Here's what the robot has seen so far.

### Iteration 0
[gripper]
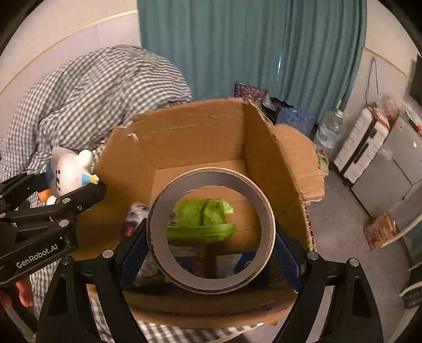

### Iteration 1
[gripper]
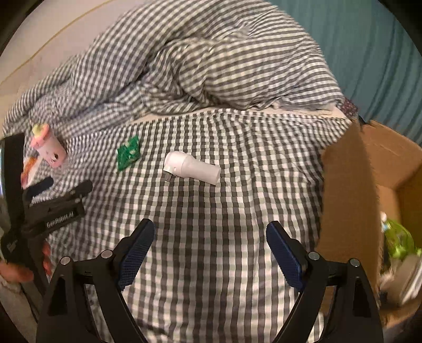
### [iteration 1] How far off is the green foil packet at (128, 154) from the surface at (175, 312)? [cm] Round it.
31

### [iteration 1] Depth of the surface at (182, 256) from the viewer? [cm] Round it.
22

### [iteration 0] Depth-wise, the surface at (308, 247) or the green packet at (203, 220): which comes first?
surface at (308, 247)

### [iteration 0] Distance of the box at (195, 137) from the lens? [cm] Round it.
31

